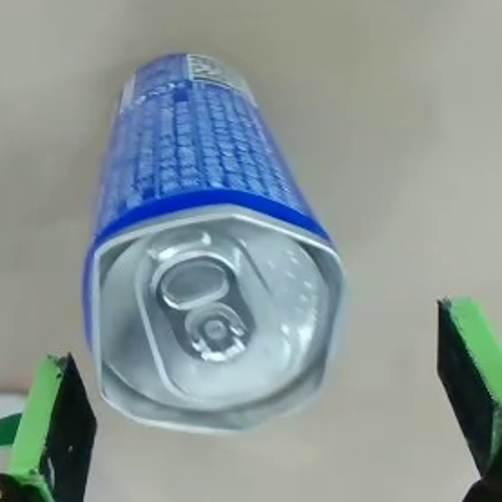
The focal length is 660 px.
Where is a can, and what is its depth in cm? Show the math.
Location: (212, 281)
Opposite edges: (95, 225), (342, 269)
Size in the image = √((342 − 95)² + (269 − 225)²) = 251 px
True size ≈ 4.6 cm
Distance from the camera = focal length × true size ÷ size in the image = 660 × 4.6 ÷ 251 = 12.1 cm
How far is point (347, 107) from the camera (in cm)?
24.6
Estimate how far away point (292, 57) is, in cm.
23.7
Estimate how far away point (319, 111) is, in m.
0.245
